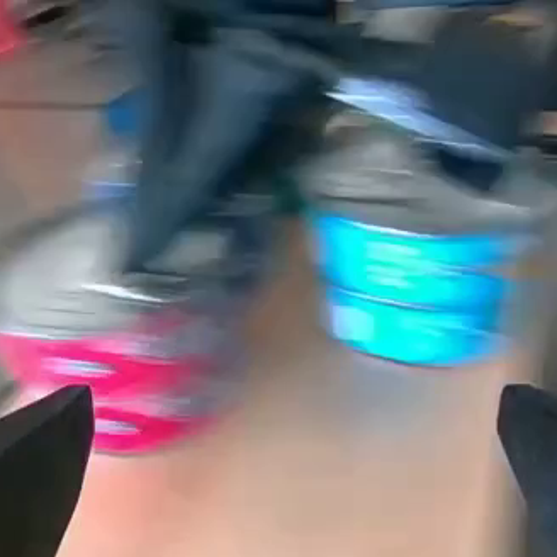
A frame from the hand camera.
Question: Would a 40 mm advance of the TCP along its approach vector fall short of the red tin at (126, 365)? Reply YES or NO.
Answer: YES

Question: Would the gripper have to move left or right to meet the red tin at (126, 365)? Tell me briefly.
Answer: The red tin at (126, 365)? left.

